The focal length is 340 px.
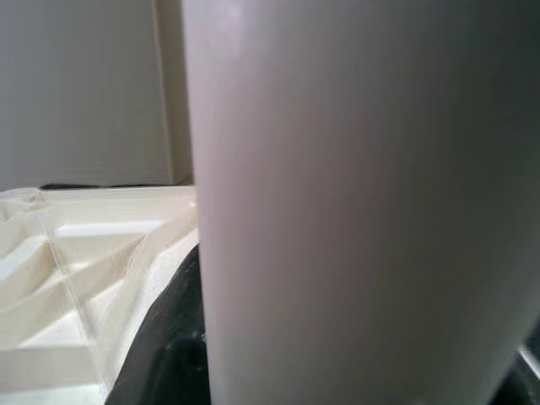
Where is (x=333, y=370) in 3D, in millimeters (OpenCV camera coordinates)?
(12, 33, 66)

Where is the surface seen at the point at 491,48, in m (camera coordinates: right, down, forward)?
(0.031, -0.021, 0.048)

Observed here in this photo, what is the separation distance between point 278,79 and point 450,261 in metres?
0.041

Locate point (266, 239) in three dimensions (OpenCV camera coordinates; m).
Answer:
(-0.001, 0.007, 0.060)

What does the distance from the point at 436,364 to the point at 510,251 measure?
1.03 inches

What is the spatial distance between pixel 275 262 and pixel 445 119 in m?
0.036

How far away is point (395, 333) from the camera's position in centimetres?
6.3

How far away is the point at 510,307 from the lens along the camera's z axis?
0.065 metres

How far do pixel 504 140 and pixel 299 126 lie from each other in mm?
31

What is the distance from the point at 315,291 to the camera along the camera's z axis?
0.061 metres

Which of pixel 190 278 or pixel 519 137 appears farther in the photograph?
pixel 190 278

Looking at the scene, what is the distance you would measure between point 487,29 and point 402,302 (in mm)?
44

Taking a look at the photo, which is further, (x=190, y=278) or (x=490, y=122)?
(x=190, y=278)

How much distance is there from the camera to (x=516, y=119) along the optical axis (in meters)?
0.050

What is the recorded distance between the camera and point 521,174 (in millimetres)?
53

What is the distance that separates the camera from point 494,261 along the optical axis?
59 mm

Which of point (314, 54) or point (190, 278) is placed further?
point (190, 278)

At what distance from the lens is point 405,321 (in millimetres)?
62

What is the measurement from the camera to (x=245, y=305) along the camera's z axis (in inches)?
2.56

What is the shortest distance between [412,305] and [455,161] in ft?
0.086

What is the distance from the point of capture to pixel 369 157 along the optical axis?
5.2cm
